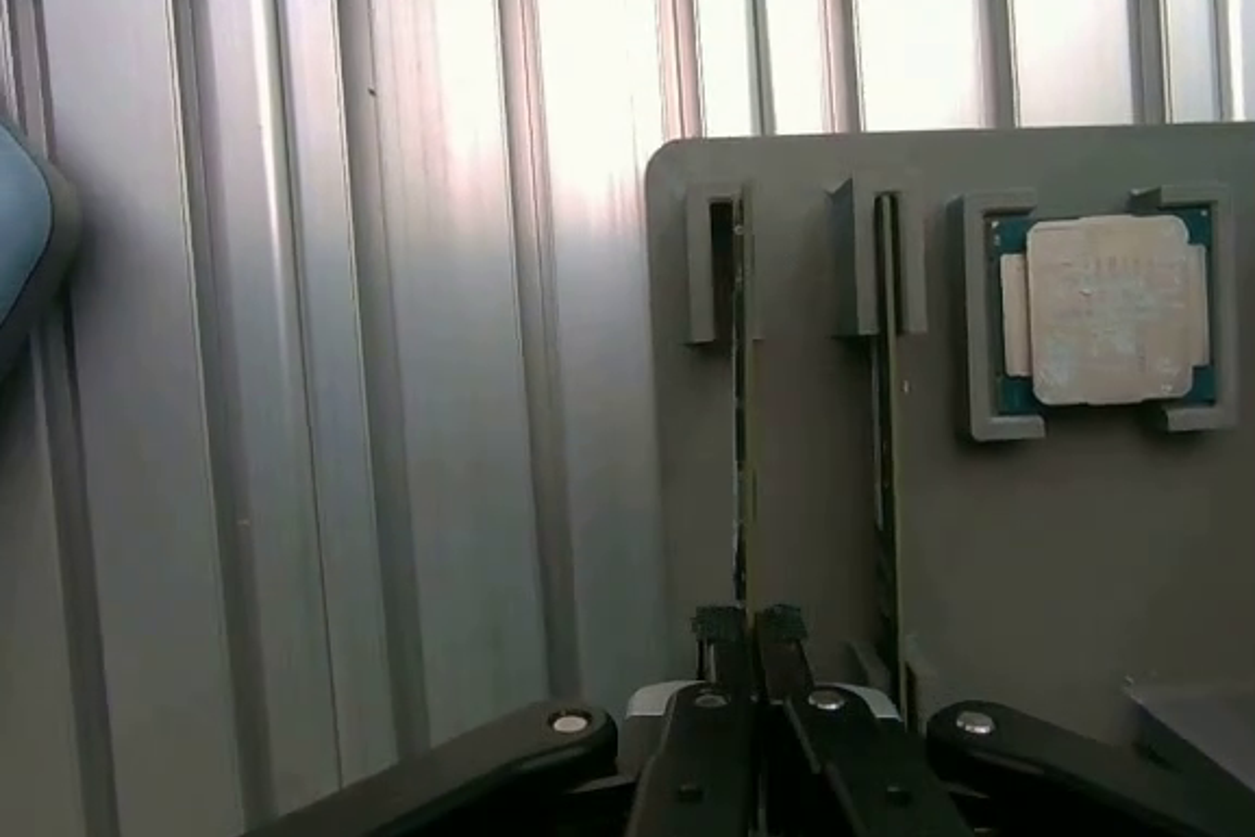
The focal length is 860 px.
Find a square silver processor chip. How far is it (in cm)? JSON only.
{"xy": [1114, 281], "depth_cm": 19.2}
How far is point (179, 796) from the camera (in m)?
0.210
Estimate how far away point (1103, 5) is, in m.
0.213
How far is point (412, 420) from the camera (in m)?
0.212
